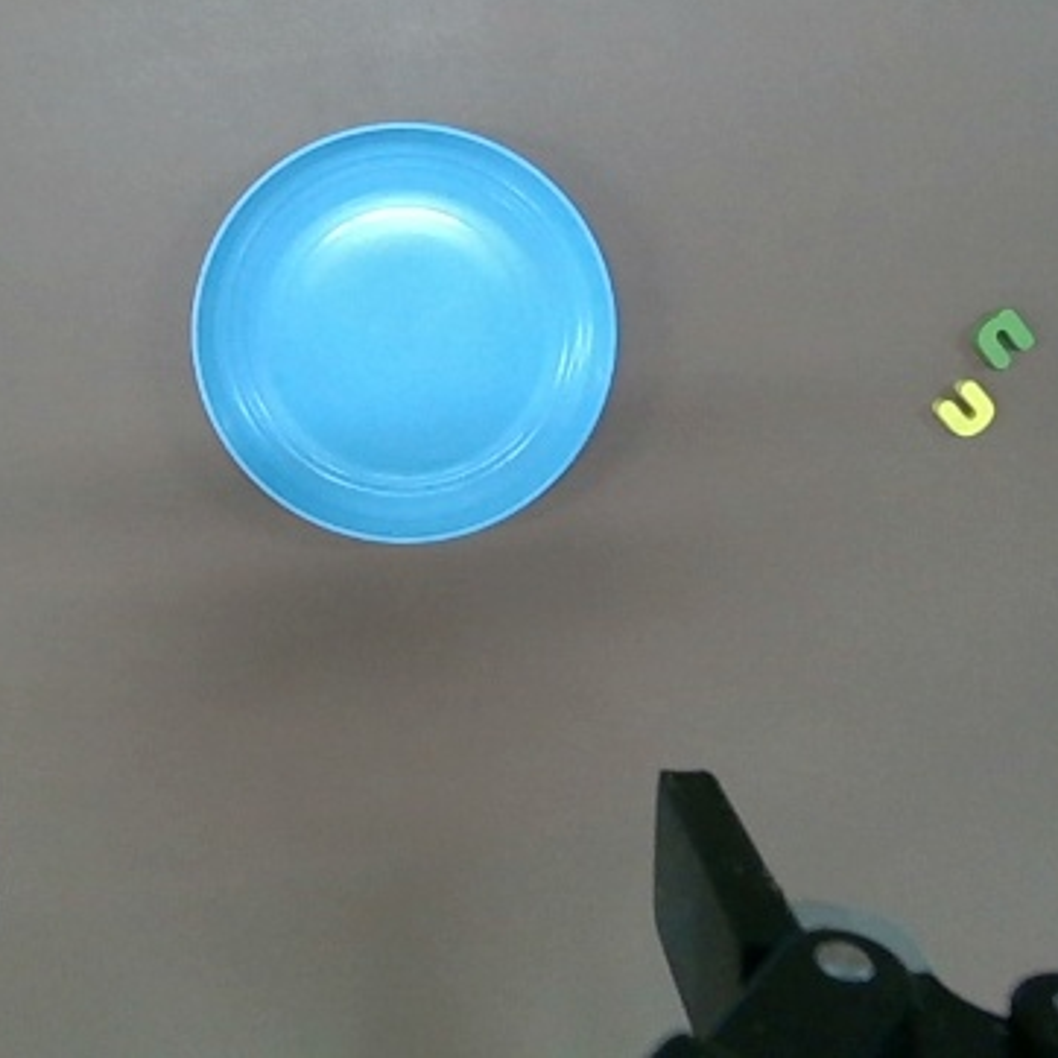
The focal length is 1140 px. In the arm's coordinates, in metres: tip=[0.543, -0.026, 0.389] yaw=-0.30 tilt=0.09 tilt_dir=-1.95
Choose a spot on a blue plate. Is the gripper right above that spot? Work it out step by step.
Blue plate: at (404, 305)
Spot straight below the gripper: (382, 353)
Offset right in the picture: about 0.011 m
Offset up in the picture: about 0.022 m
Picture right, in the arm's axes = (cos(yaw), sin(yaw)) = (cos(-0.30), sin(-0.30)) = (0.955, -0.296)
Picture up, in the arm's axes = (-sin(yaw), cos(yaw)) = (0.296, 0.955)
Move = offset right * picture right + offset up * picture up = 0.011 * (0.955, -0.296) + 0.022 * (0.296, 0.955) = (0.017, 0.018) m
Target = tip + move = (0.543, -0.026) + (0.017, 0.018) = (0.560, -0.008) m
Distance to move = sqrt(0.017^2 + 0.018^2) = 0.025 m
Lined up (within 0.02 m)? 0.025 >= 0.02, so no
